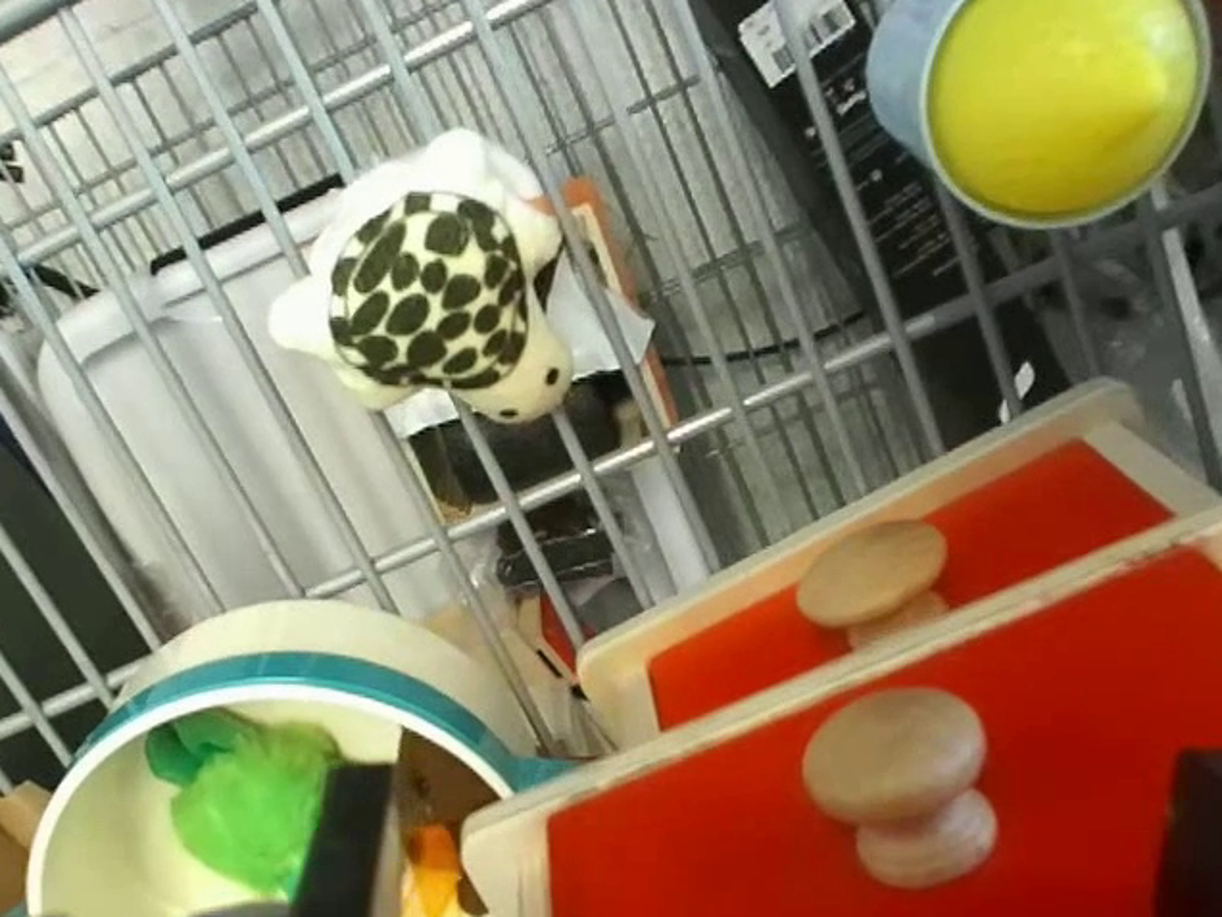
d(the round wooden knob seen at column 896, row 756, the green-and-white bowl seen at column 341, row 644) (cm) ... 16.0
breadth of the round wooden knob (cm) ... 2.3
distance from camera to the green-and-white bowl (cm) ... 32.9
